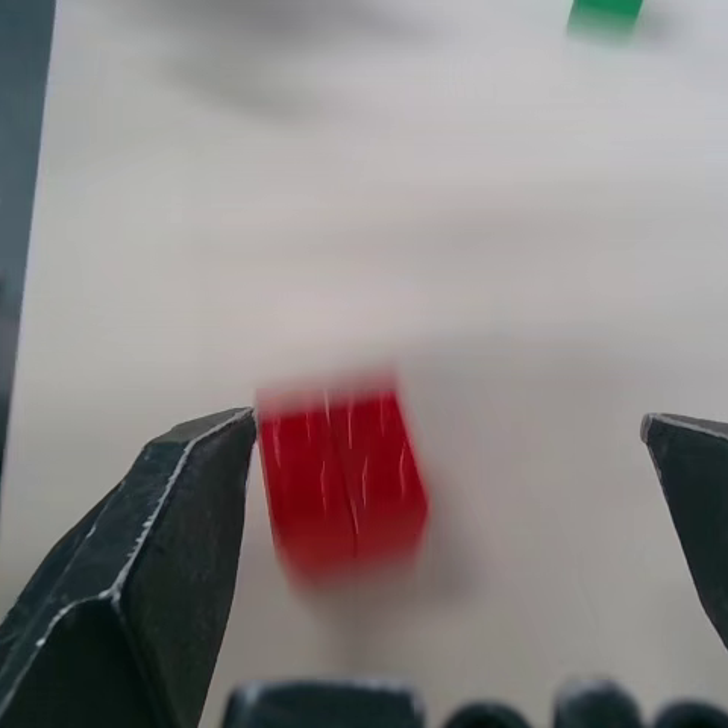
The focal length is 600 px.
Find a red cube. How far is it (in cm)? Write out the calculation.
Pixel: (340, 483)
Edges: (328, 394), (359, 567)
Apparent size = sqrt((359 - 328)^2 + (567 - 394)^2) = 176 px
Actual size ≈ 3.8 cm
Distance = focal length * actual size / apparent size = 600 * 3.8 / 176 = 13.0 cm
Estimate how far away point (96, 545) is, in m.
0.06
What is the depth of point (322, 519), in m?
0.12
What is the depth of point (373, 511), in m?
0.12
